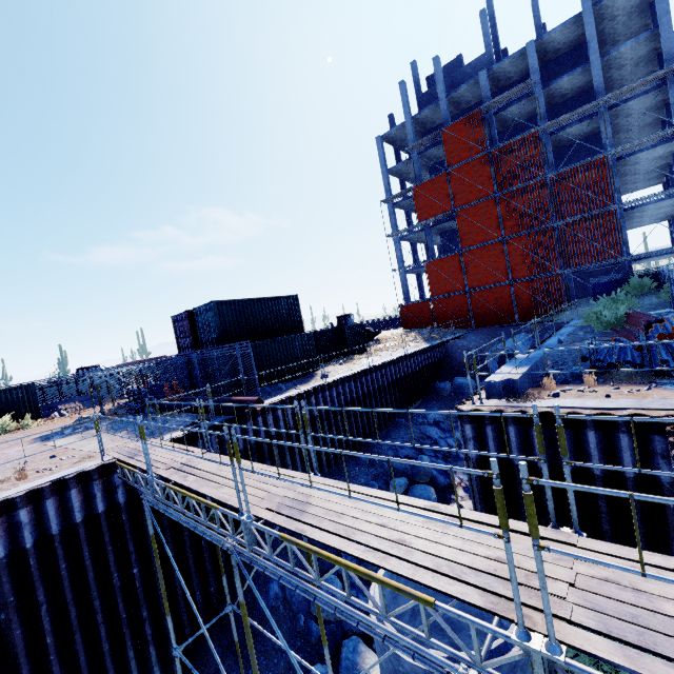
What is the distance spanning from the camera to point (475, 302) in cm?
3312

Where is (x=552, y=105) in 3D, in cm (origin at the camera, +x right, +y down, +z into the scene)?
(2038, -2187, 3189)

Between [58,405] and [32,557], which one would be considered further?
[58,405]

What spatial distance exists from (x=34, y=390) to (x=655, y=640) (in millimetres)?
29771

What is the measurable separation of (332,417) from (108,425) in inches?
411

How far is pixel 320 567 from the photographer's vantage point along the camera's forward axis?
40.7 feet

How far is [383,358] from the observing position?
74.3 feet

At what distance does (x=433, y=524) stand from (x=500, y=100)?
37417 mm

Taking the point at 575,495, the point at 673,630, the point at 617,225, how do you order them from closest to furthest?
1. the point at 673,630
2. the point at 575,495
3. the point at 617,225

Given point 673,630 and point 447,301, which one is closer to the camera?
point 673,630

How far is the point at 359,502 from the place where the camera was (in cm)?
496

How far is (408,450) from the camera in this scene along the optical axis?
18.0 meters

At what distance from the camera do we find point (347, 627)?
1080 centimetres

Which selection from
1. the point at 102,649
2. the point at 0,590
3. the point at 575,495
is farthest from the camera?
the point at 102,649

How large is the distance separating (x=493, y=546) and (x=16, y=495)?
10.8 m

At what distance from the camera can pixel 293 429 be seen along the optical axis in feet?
48.1

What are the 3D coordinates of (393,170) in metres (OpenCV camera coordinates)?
(6.61, -19.60, 39.56)

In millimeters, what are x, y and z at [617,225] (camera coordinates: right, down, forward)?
(21250, -8412, 25516)

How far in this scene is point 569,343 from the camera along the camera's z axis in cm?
1518

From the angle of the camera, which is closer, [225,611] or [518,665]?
[518,665]

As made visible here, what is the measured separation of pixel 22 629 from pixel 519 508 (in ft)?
39.9

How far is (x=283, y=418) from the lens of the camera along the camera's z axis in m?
14.5

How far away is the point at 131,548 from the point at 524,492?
11481 mm
